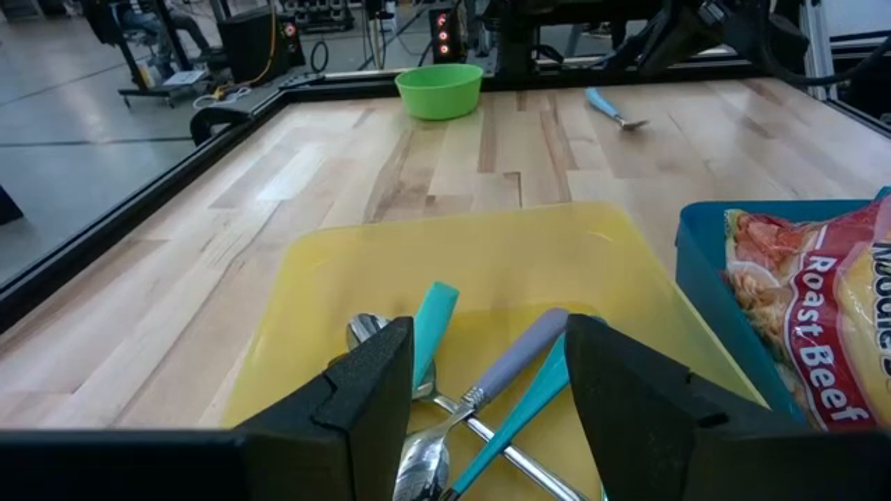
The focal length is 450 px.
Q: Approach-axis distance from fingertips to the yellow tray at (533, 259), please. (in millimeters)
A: ~153 millimeters
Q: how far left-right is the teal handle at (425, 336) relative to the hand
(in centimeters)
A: left 2.3 centimeters
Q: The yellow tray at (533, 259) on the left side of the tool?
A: nope
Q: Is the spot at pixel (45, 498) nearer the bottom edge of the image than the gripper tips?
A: yep
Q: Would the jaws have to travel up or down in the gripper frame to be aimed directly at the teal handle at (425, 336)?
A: down
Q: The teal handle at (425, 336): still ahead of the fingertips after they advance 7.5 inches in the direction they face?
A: nope
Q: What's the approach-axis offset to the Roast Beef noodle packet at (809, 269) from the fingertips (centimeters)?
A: ~6.9 centimeters
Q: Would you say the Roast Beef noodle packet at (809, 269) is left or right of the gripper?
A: right
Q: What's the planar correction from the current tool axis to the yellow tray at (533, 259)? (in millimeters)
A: right 39 millimeters; down 38 millimeters
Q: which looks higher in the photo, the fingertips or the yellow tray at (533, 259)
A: the yellow tray at (533, 259)
